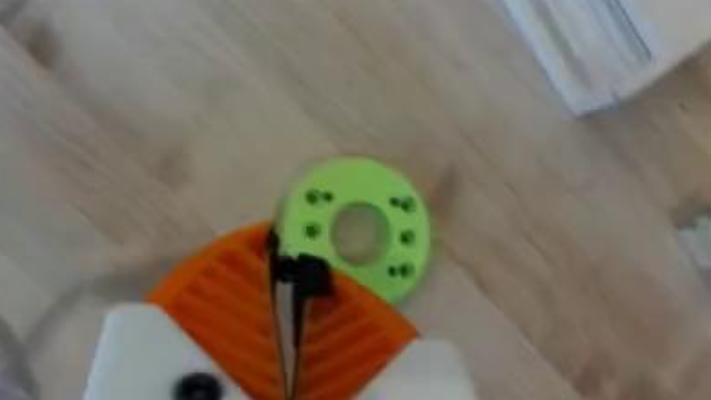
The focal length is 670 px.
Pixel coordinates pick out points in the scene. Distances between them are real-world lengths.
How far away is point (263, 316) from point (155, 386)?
37 mm

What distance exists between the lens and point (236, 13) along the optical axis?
1.300 feet

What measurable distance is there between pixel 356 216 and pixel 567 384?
176mm

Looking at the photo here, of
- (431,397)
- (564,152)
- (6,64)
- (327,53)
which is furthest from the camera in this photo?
(564,152)

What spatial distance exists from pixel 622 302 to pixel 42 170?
37.0cm

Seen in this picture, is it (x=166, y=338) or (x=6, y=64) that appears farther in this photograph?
(x=6, y=64)

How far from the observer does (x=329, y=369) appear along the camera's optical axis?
0.159 meters

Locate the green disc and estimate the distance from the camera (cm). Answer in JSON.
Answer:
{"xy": [354, 232], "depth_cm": 40.1}

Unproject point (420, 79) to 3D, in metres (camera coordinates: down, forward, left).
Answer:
(-0.075, 0.428, -0.039)

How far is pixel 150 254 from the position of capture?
0.370 metres

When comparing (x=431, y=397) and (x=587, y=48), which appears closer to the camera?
(x=431, y=397)

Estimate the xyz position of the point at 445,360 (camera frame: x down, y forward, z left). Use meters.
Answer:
(0.039, 0.165, -0.022)

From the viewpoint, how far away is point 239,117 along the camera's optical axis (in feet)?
1.284

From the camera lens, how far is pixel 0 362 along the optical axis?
0.341 meters

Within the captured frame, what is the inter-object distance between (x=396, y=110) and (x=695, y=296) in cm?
23.9

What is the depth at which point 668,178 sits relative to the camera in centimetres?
47.4

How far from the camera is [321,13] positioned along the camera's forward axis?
412mm

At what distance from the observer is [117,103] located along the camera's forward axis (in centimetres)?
37.1
